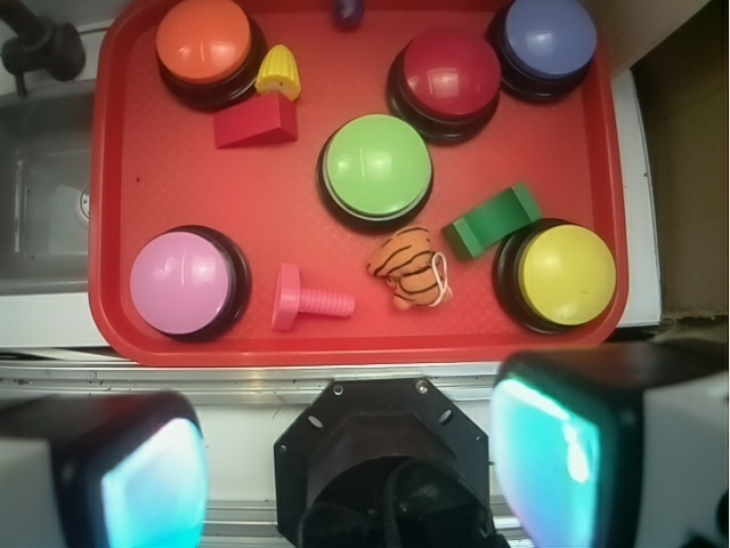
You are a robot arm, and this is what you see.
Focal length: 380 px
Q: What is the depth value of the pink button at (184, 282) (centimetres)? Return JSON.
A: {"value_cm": 24.6}
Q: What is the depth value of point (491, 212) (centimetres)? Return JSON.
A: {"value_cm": 26.7}
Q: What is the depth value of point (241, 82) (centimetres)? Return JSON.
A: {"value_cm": 27.0}
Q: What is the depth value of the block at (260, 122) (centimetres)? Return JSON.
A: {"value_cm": 26.8}
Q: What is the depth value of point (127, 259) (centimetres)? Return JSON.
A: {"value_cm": 28.2}
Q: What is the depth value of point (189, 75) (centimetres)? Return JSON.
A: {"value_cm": 26.0}
